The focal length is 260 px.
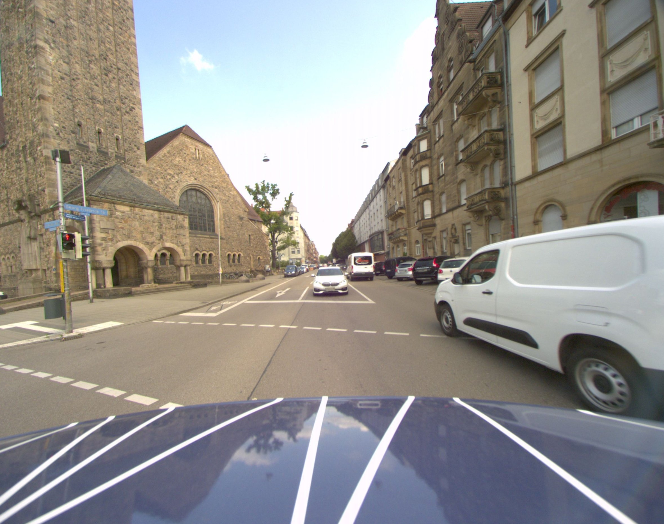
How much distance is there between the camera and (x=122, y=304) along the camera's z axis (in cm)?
1397

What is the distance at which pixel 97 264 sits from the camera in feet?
53.5

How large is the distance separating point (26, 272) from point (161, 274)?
9.49m

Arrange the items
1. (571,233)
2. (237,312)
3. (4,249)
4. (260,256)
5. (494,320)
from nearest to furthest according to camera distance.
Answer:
(494,320), (237,312), (571,233), (4,249), (260,256)

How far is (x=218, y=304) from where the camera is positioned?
1312 cm

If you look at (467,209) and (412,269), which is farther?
(467,209)

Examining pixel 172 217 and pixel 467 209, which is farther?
pixel 172 217

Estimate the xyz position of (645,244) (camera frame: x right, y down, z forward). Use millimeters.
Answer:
(2424, -135, 2048)

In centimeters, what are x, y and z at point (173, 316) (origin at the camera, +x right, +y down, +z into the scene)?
(-646, 221, 1016)

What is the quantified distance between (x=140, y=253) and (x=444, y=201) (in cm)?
2686

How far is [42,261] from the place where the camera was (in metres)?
19.2

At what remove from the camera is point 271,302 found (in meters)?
12.4

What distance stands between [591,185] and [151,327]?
18.6 m

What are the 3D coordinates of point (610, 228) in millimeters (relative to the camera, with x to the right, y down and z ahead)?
(12111, -1438, 11494)

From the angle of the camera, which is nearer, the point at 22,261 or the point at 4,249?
the point at 22,261

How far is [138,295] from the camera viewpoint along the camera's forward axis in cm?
1713

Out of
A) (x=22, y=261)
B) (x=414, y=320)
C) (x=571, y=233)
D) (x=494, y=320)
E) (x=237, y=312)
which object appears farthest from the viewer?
(x=22, y=261)

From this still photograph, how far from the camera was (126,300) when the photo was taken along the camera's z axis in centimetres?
1542

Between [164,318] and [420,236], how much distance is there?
28.3 metres

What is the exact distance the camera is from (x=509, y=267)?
11.2 feet

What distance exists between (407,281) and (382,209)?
34.7 m

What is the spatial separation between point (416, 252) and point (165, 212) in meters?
28.0

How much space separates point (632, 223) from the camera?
1153 centimetres
